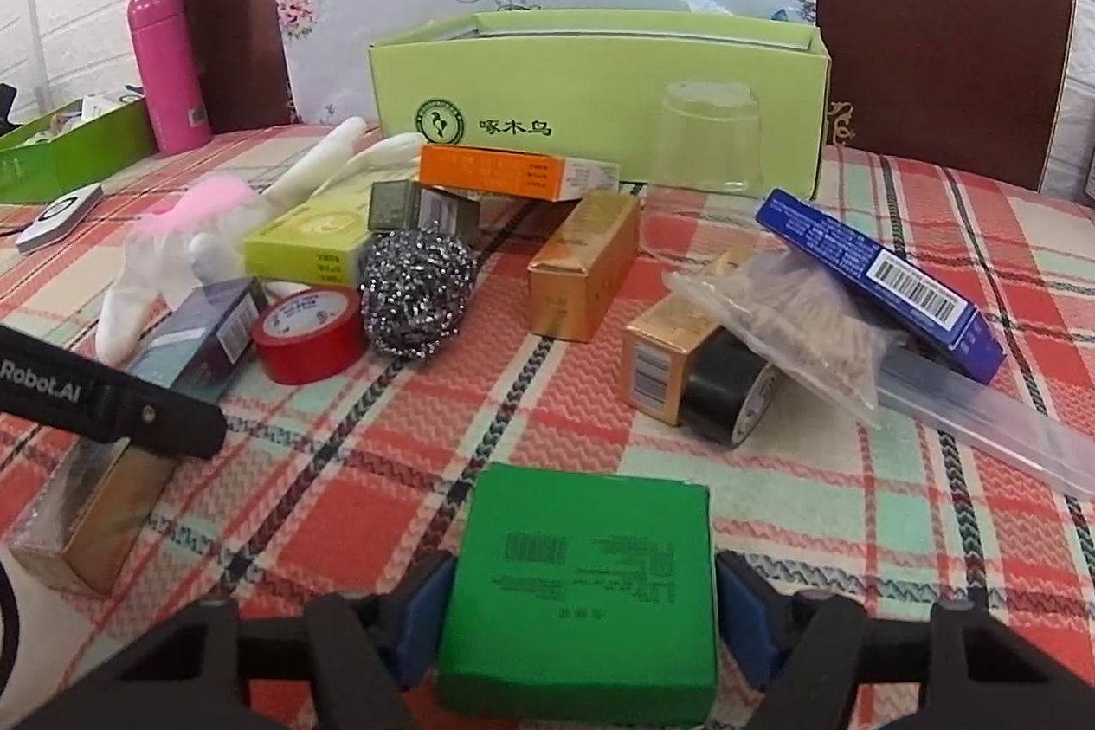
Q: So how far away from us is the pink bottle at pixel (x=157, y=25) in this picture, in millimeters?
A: ~466 mm
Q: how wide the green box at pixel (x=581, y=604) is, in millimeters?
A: ~53 mm
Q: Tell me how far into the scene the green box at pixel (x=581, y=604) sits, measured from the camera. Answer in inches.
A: ~4.9 in
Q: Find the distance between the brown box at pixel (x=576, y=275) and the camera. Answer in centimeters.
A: ~23.1 cm
